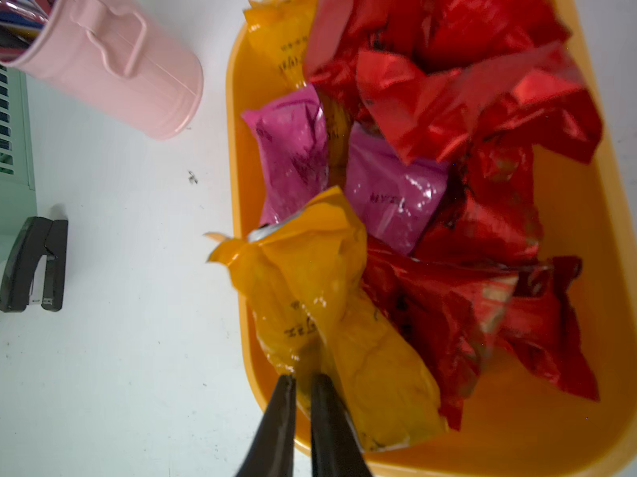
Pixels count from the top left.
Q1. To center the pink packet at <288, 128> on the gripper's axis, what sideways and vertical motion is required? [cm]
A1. 0.5 centimeters to the left; 7.3 centimeters up

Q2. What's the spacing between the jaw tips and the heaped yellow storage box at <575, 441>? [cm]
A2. around 10.8 centimeters

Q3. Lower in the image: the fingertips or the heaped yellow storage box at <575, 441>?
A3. the heaped yellow storage box at <575, 441>

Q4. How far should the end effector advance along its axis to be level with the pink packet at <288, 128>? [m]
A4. around 0.083 meters

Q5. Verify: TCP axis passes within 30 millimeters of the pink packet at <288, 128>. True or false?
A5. false

